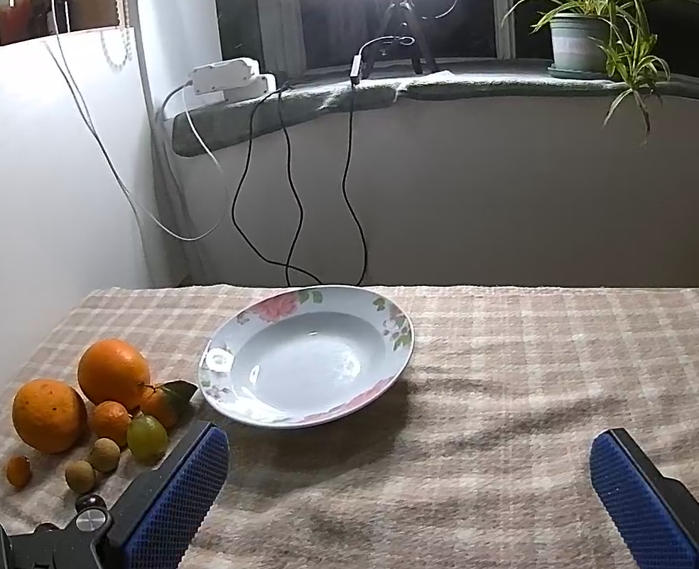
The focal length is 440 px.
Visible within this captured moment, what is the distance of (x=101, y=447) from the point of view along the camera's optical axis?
287mm

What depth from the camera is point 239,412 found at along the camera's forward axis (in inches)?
11.97

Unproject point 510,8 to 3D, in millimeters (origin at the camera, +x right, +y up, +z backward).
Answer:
(464, 863, -1093)

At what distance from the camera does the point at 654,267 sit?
65.1 cm

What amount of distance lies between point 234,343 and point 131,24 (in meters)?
0.673

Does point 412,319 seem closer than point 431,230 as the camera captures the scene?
Yes

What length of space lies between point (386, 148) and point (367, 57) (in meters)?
0.171

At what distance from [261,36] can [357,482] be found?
1403 millimetres

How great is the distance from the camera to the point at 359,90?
24.86 inches

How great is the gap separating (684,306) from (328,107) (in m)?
0.565

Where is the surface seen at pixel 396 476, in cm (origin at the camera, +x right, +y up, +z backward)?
(2.8, -12.3, -26.1)

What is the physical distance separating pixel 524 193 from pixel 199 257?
2.047 feet

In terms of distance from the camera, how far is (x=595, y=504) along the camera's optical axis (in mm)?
207

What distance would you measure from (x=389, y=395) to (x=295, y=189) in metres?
0.484

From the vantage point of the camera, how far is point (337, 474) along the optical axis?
26.8 cm

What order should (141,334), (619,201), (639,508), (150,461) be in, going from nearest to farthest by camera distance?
(639,508), (150,461), (141,334), (619,201)

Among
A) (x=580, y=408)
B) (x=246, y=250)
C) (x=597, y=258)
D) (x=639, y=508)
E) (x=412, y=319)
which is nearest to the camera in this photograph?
(x=639, y=508)

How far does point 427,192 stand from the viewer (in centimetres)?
69.1

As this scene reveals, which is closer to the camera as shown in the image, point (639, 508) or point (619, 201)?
point (639, 508)

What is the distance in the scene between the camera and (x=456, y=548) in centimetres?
20.7

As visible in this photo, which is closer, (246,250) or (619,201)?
(619,201)

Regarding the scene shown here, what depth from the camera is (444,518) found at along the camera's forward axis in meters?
0.226

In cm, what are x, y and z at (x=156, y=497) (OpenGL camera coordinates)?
(-4.0, -4.2, -7.5)
